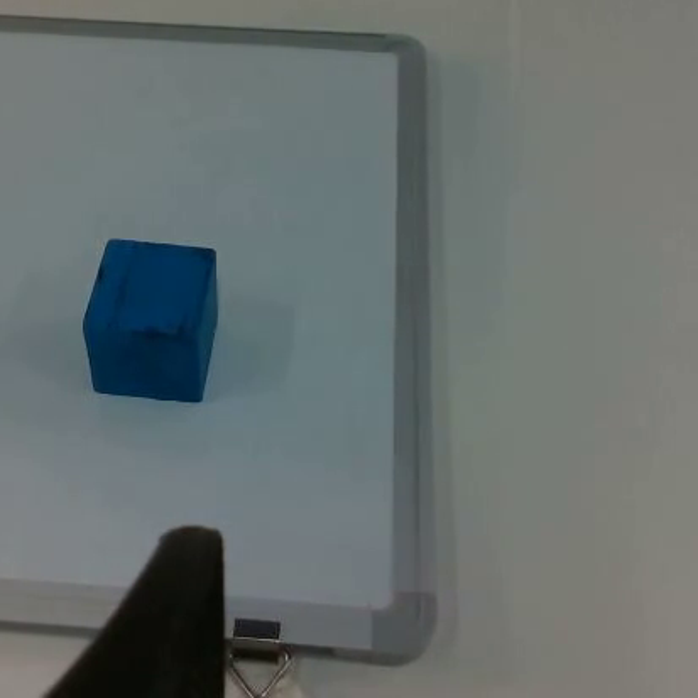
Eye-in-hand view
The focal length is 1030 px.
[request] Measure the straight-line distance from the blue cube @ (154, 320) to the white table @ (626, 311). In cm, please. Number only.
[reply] 23.3
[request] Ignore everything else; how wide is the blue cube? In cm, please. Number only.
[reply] 5.8
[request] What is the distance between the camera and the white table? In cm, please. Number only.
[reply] 50.0
